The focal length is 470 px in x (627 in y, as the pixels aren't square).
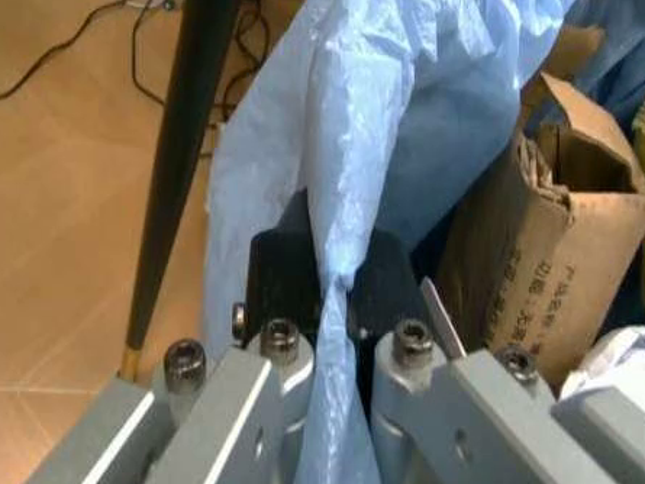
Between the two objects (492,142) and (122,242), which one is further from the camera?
(122,242)

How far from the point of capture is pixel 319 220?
0.320 ft

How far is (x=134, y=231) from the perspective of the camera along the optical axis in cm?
84.0

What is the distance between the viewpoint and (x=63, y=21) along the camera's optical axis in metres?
0.99

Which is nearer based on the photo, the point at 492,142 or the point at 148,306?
the point at 492,142

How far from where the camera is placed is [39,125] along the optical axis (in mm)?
859

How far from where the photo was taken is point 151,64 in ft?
3.37

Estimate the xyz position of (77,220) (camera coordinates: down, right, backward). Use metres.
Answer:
(-0.028, -0.444, -0.808)

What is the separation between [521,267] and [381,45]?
56 mm

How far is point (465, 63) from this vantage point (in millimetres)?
118

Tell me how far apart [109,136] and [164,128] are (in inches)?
21.67

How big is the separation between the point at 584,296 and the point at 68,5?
117.5 cm

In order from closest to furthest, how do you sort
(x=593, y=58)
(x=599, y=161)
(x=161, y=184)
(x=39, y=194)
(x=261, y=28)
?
1. (x=599, y=161)
2. (x=593, y=58)
3. (x=161, y=184)
4. (x=39, y=194)
5. (x=261, y=28)

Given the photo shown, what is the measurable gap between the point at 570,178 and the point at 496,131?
0.02 m

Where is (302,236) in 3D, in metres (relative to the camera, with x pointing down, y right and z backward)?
(-0.001, -0.005, -0.106)

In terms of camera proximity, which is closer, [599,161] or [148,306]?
[599,161]

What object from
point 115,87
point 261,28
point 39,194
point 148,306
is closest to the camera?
point 148,306

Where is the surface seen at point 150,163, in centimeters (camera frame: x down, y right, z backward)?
(-11.9, -35.0, -91.6)

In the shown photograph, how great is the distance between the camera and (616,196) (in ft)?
0.39

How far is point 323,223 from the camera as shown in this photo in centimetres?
9.7

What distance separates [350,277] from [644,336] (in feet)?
0.28

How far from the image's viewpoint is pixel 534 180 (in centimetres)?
12.0

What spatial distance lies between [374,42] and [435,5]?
0.02 metres
